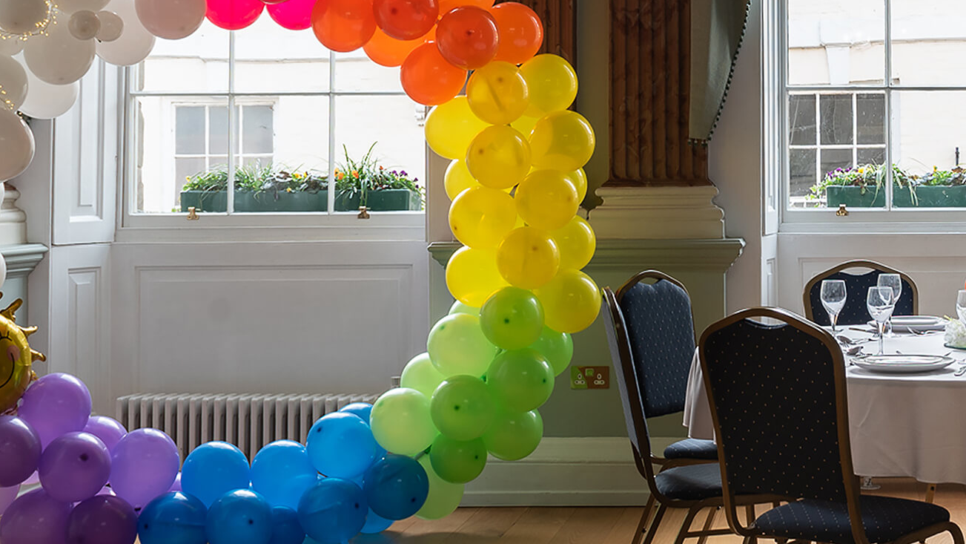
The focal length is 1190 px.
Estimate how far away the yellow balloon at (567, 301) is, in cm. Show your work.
Edge pixels: (536, 296), (601, 296)
Real size: about 17.9 cm
Apparent size = 601 - 536 = 65 px
Depth = focal length * real size / apparent size = 1190 * 17.9 / 65 = 327.7 cm
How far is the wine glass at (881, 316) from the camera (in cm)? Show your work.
Edge pixels: (886, 286), (877, 353)
Real size: about 15.9 cm
Apparent size = sqrt((886 - 877)^2 + (353 - 286)^2) = 68 px
Depth = focal length * real size / apparent size = 1190 * 15.9 / 68 = 278.2 cm
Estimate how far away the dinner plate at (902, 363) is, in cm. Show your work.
Edge pixels: (850, 363), (953, 363)
Real size: about 22.0 cm
Apparent size = 953 - 850 = 103 px
Depth = focal length * real size / apparent size = 1190 * 22.0 / 103 = 254.2 cm
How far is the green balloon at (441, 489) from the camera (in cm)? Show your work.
Edge pixels: (425, 455), (425, 520)
Real size: about 18.3 cm
Apparent size = 520 - 455 = 65 px
Depth = focal length * real size / apparent size = 1190 * 18.3 / 65 = 335.0 cm
